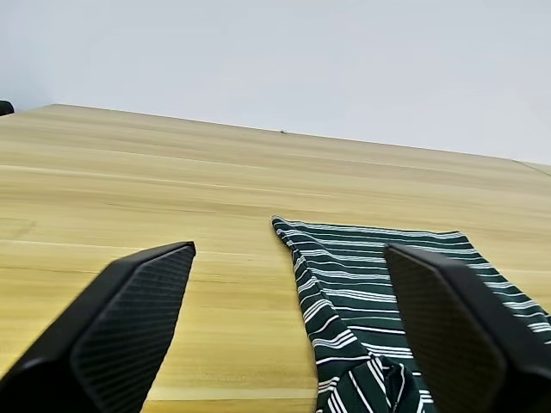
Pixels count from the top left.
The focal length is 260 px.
(1) Is the surface at (x=404, y=372) nearer the camera than the surface at (x=29, y=196), or is it the reverse?
Solution: surface at (x=404, y=372)
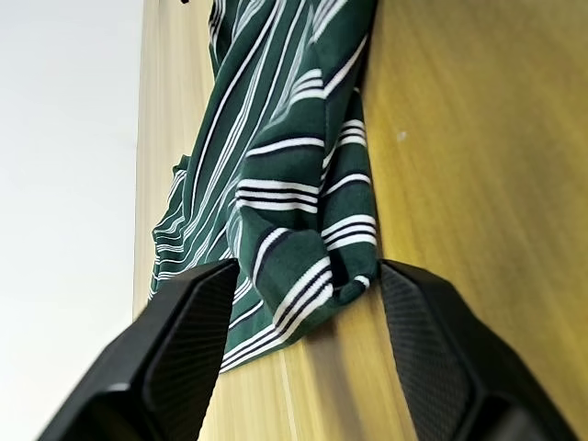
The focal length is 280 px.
(2) Is the surface at (x=224, y=177) nearer the camera than the surface at (x=551, y=159), or is it the reverse?
Solution: surface at (x=551, y=159)
